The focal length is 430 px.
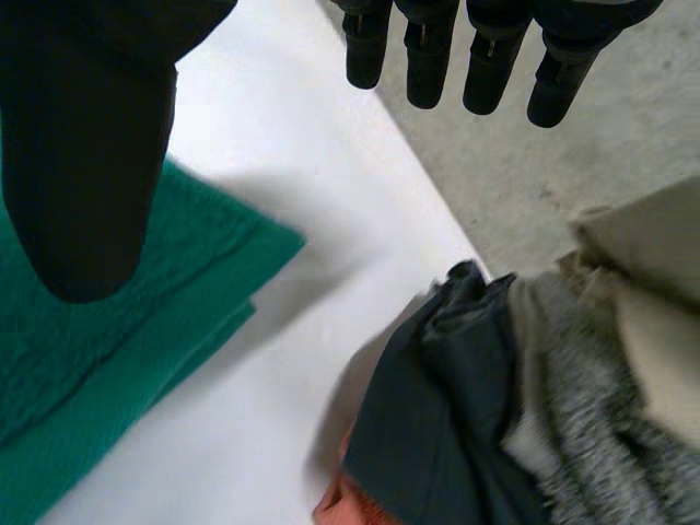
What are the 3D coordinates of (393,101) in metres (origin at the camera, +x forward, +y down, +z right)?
(0.548, -0.201, 0.060)

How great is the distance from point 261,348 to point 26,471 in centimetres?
9.6

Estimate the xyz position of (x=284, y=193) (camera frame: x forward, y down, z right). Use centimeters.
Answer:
(26.9, -4.1, -3.8)

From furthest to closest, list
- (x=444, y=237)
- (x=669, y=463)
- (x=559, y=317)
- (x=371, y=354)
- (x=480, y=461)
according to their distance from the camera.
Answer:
(x=444, y=237) > (x=371, y=354) > (x=559, y=317) > (x=480, y=461) > (x=669, y=463)

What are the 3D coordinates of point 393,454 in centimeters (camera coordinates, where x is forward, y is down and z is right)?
(15.7, 7.1, 1.7)

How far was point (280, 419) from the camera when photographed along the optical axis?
0.18 metres

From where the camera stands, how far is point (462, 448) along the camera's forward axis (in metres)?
0.16

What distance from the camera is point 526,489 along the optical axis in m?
0.15

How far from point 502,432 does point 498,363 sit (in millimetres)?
25

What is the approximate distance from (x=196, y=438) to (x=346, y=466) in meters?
0.06

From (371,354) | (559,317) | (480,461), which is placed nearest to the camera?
(480,461)

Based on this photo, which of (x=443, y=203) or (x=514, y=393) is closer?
(x=514, y=393)

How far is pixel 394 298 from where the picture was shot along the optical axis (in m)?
0.31

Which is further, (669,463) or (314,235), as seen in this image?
(314,235)

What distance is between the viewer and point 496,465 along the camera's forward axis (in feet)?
0.50

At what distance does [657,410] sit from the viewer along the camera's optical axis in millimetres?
121

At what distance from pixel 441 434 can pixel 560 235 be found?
1.402 feet

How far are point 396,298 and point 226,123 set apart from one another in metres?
0.17

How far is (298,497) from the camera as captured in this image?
0.17 m

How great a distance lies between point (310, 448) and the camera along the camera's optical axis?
189 mm

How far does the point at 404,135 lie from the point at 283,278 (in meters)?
0.38

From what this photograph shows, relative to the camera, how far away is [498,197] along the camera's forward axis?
1.733ft

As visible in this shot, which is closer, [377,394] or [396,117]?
[377,394]
